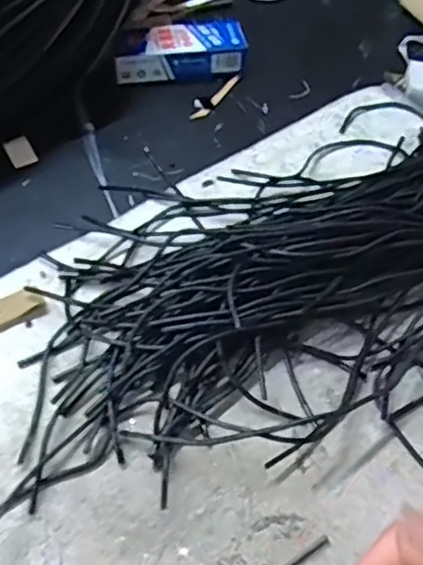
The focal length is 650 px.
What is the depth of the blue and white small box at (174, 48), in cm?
51.0
